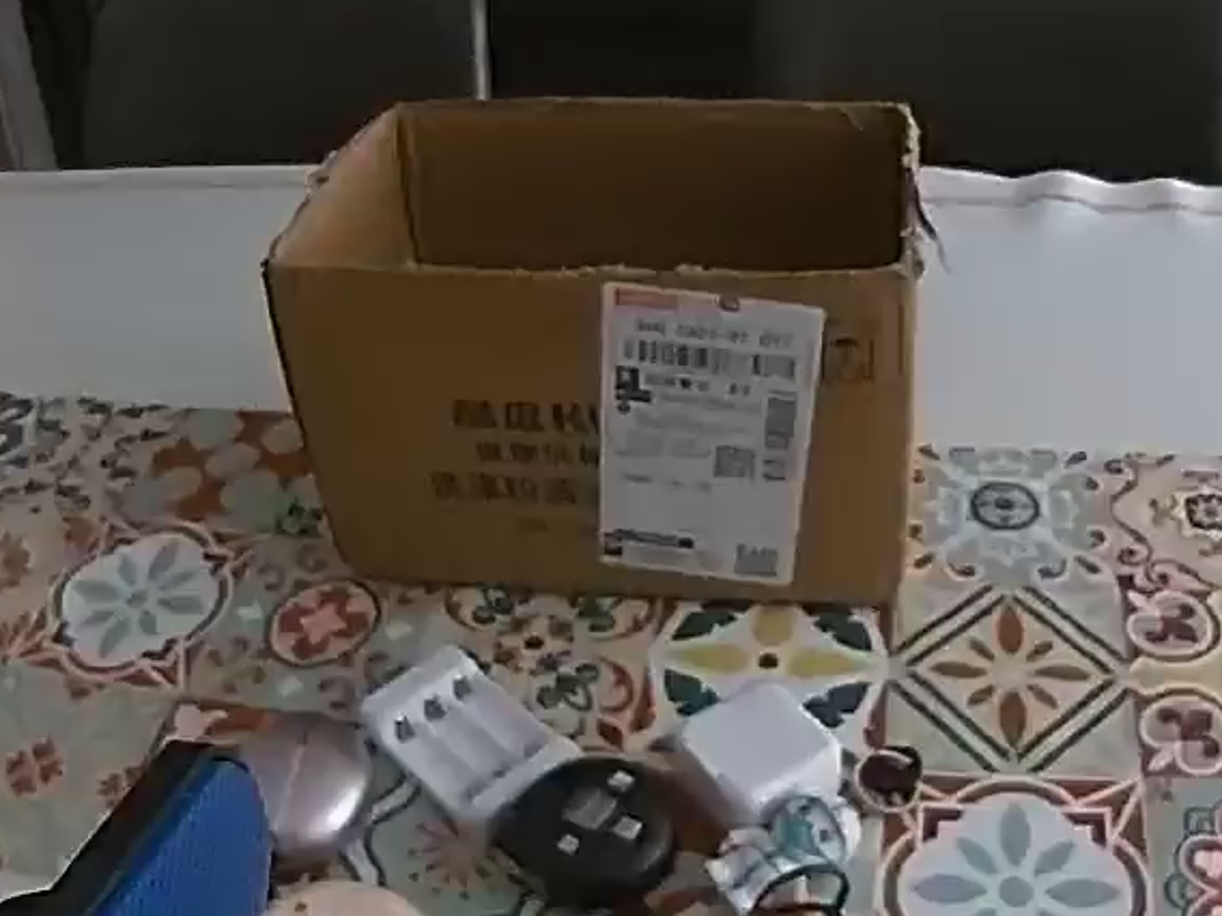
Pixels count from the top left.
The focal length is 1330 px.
### Please check if the white label at x=706, y=383's width goes beyond 100 mm. Yes or no?
No.

### Which of the patterned table runner or the brown cardboard box at x=659, y=201 is the shorter distance from the camera? Reply in plain English.
The patterned table runner is nearer the lens.

